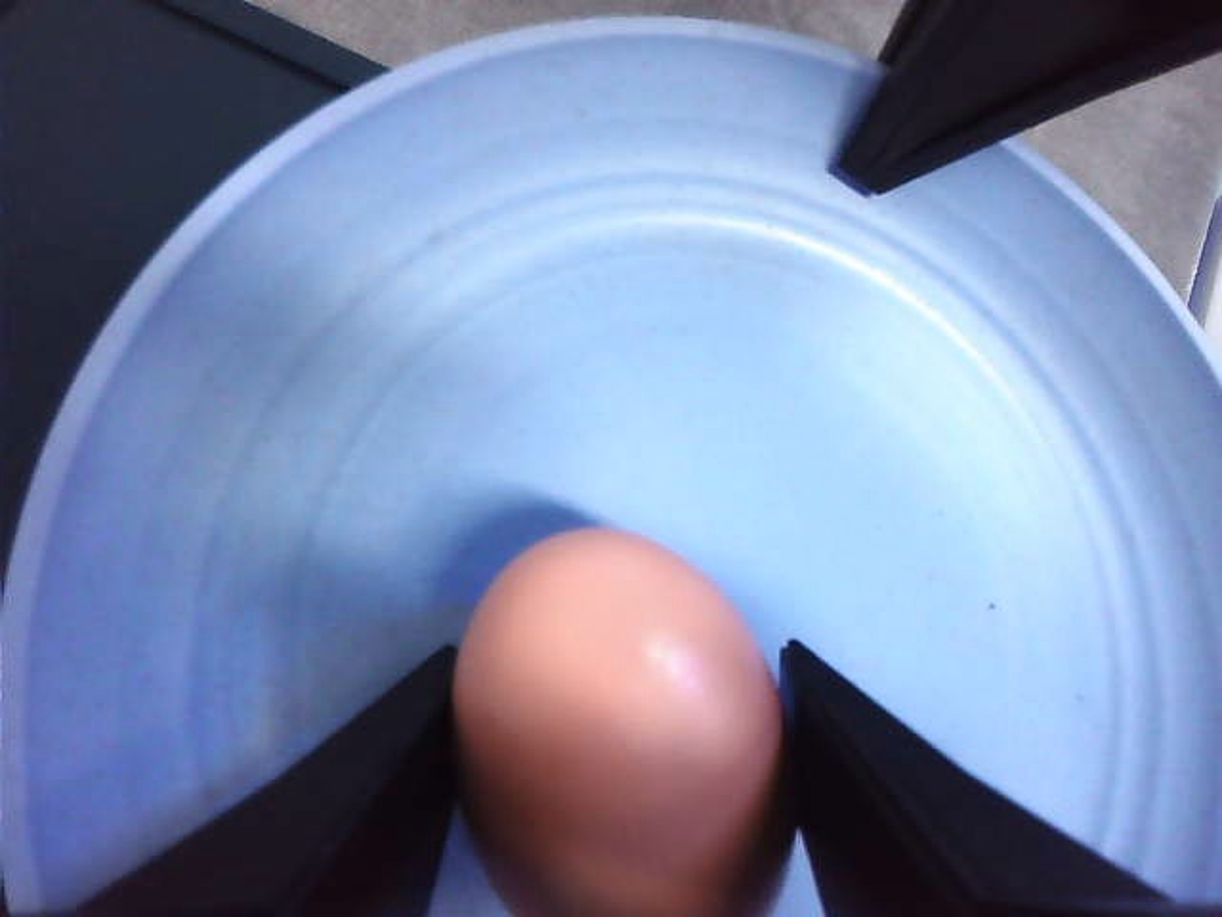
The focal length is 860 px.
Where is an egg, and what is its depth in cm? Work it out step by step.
Location: (623, 715)
Edges: (455, 723), (781, 723)
Size in pixels = 781 - 455 = 326 px
Real size ~ 3.9 cm
Distance = focal length * real size / size in pixels = 860 * 3.9 / 326 = 10.3 cm
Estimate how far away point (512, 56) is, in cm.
13.4
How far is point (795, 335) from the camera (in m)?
0.163
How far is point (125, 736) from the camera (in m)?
0.107
